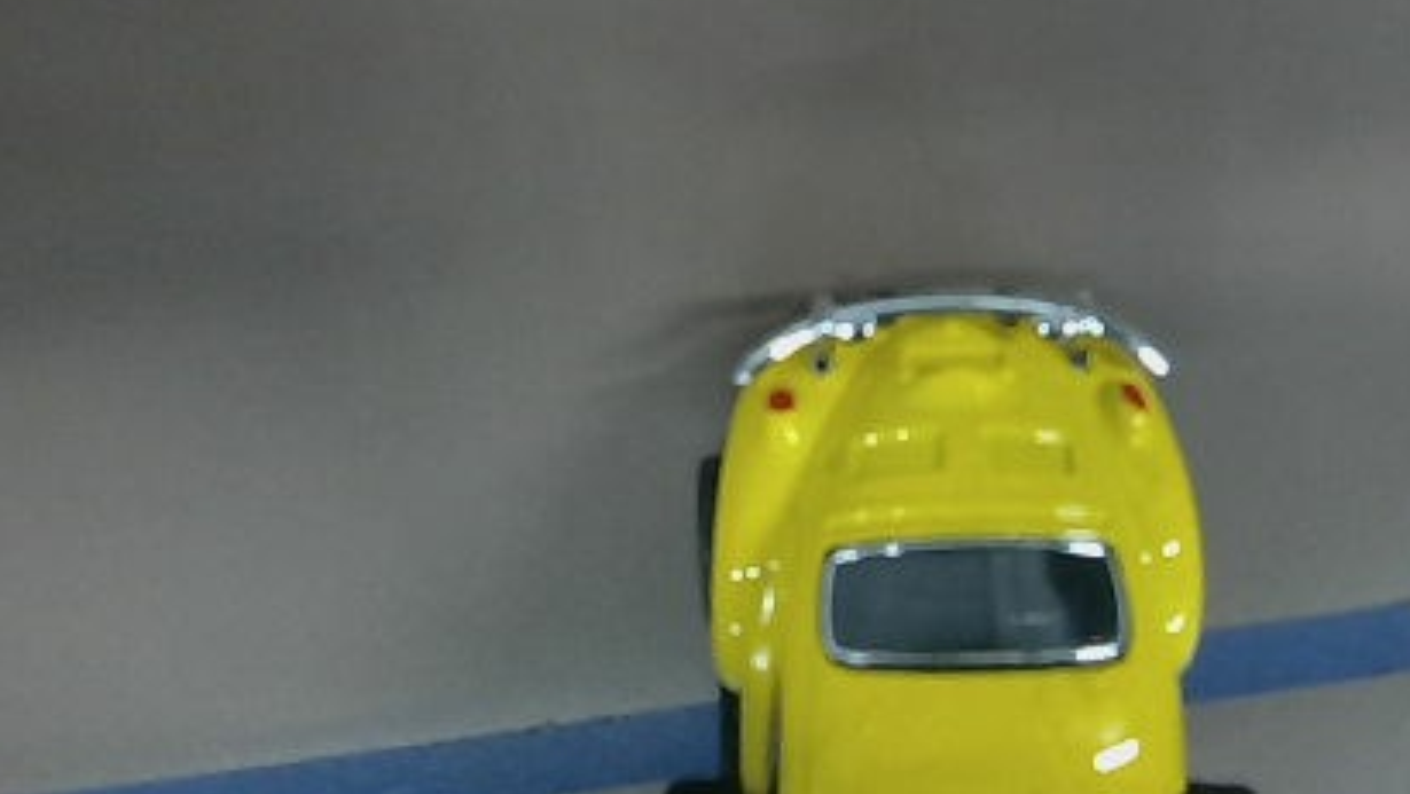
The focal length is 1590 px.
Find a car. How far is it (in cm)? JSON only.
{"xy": [954, 551], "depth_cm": 13.9}
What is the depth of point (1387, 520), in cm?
18.5
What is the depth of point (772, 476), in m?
0.148
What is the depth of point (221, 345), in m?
0.164
